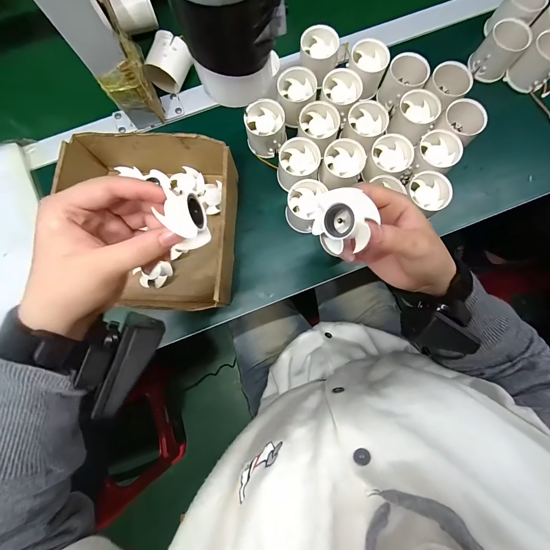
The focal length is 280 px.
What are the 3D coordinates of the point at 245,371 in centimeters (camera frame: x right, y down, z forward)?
(-5.7, 19.0, 56.9)

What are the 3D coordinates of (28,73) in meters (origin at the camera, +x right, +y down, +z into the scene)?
(-0.614, -0.505, 0.707)

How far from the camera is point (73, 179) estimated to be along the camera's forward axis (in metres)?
0.348

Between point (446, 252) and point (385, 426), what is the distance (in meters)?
0.150

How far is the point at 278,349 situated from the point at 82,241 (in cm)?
42.2

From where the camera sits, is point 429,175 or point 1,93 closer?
point 429,175

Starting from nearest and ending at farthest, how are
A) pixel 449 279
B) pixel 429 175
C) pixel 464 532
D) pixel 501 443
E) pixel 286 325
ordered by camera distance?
pixel 464 532 < pixel 501 443 < pixel 449 279 < pixel 429 175 < pixel 286 325

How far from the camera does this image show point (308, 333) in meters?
0.496

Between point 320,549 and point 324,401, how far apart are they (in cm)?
11.8

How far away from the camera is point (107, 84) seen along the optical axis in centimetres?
32.8

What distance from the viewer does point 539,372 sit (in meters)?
0.261

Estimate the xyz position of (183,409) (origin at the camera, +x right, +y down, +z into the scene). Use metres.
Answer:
(-0.338, 0.498, 1.084)

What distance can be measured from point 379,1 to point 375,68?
1.242m

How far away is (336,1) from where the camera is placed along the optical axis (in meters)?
1.232

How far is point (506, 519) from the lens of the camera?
0.156 meters

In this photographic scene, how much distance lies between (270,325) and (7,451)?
398 millimetres

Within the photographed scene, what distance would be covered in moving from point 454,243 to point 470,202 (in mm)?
870

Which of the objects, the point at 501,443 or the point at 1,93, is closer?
the point at 501,443

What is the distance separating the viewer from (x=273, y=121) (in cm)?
36.0

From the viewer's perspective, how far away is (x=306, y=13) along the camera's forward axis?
4.283 feet

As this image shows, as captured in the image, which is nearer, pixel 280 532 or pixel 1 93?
pixel 280 532

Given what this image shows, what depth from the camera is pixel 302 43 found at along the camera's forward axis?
373 millimetres

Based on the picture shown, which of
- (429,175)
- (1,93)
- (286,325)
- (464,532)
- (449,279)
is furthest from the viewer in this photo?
(1,93)
